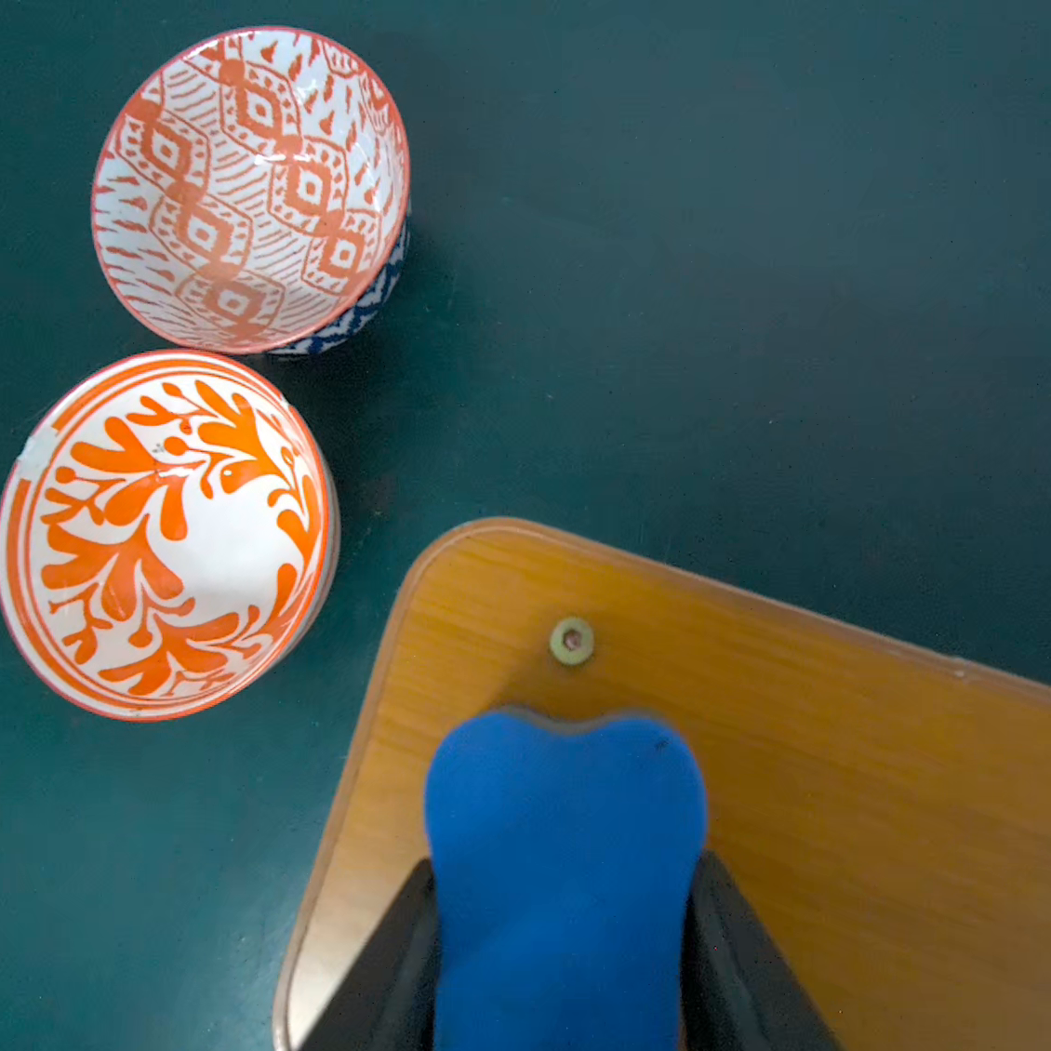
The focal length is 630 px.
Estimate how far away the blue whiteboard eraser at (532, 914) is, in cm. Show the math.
Real span ~ 3.1 cm
Edge pixels: (441, 914), (684, 914)
Span in pixels = 684 - 441 = 243 px
Depth = focal length * real span / span in pixels = 630 * 3.1 / 243 = 8.0 cm
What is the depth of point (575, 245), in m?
0.275
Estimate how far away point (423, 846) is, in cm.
10.3
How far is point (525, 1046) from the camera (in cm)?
7.6
